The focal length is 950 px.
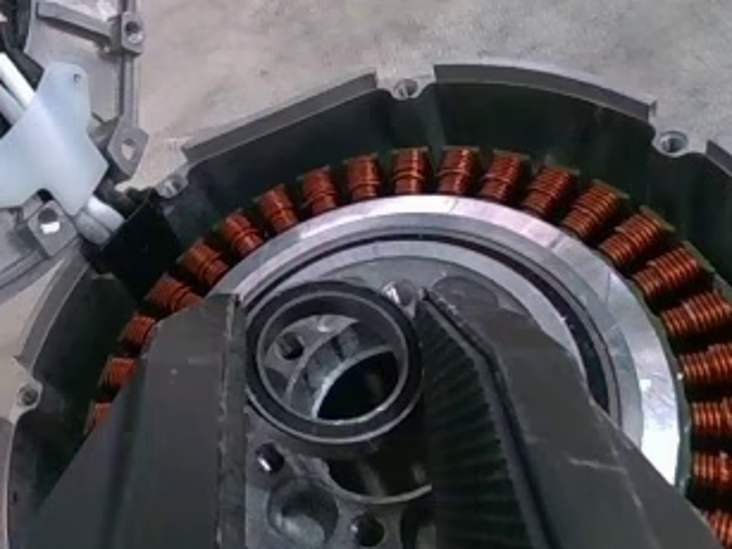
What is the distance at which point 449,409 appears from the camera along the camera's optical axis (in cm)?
9.3

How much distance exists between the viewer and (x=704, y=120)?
0.450 feet

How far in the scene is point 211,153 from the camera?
11.4 centimetres

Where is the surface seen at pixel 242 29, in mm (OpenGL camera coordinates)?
(-23, 45, -169)

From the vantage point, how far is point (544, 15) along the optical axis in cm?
15.5

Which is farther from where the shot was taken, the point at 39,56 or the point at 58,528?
the point at 39,56

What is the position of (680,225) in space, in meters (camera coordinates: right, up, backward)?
(0.035, 0.006, -0.110)

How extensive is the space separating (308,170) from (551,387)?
51 mm

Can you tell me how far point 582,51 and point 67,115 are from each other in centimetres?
8.2

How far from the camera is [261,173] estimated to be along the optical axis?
118 millimetres

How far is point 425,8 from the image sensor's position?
0.16 meters

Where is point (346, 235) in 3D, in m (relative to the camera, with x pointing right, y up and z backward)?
(-0.003, 0.005, -0.117)

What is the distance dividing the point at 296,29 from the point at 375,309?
0.250ft

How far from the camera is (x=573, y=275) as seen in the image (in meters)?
0.10

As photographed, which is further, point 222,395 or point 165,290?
point 165,290

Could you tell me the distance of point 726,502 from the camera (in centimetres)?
9.3

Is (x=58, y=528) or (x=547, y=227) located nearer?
(x=58, y=528)

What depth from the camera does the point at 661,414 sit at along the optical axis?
95mm

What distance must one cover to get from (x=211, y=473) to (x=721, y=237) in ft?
0.22

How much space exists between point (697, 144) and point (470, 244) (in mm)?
27
